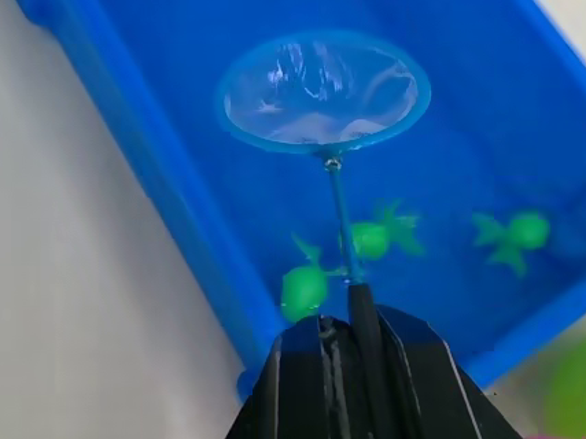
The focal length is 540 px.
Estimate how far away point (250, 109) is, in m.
0.19
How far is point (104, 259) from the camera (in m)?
0.21
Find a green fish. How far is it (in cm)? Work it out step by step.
Pixel: (527, 233)
Opposite edges: (475, 244), (545, 244)
Span in the image = 545 − 475 = 70 px
Real span ≈ 3.4 cm
Distance = focal length × real span / span in the image = 540 × 3.4 / 70 = 26.2 cm
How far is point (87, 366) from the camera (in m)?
0.20
